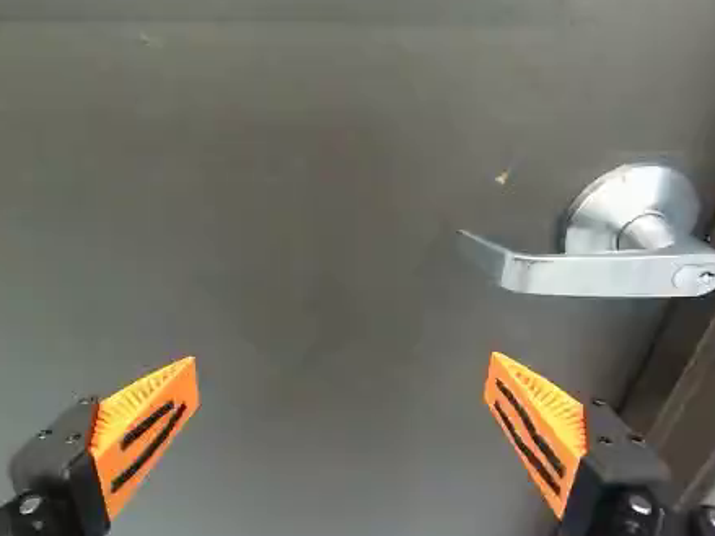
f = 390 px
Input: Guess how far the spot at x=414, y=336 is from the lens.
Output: Its depth is about 327 mm.
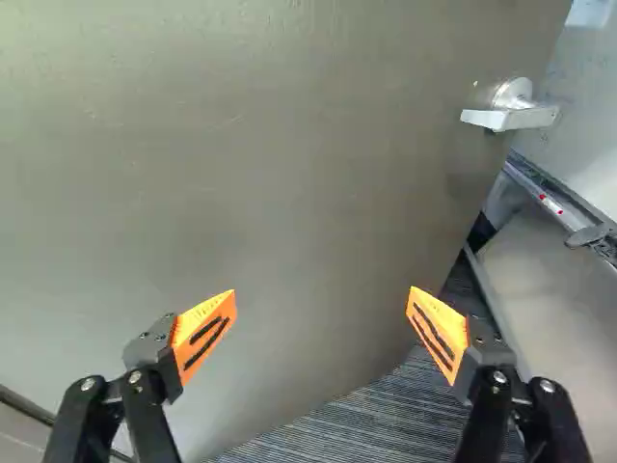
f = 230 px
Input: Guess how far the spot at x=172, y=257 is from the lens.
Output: Its depth is about 301 mm.
